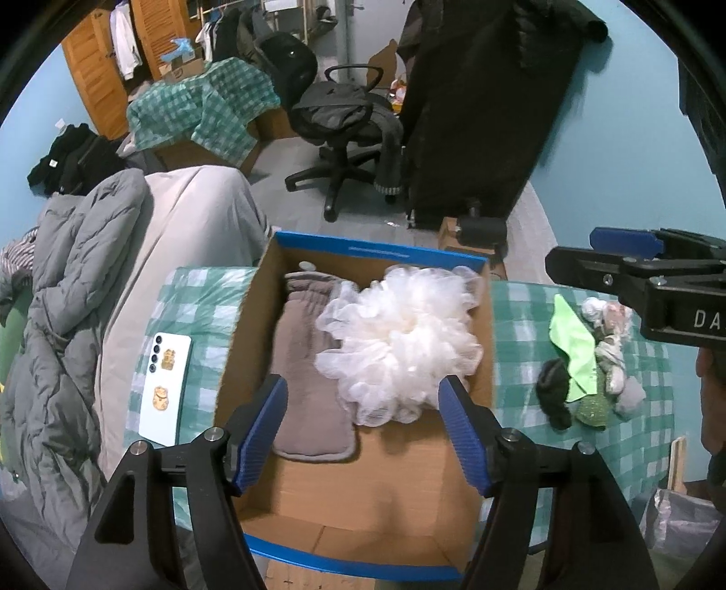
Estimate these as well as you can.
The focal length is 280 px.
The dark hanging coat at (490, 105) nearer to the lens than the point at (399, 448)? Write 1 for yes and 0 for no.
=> 0
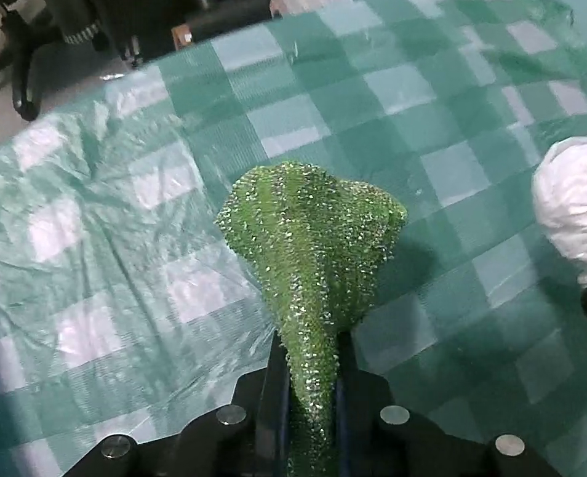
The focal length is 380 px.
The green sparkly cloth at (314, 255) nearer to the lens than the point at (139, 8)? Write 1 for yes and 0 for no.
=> 1
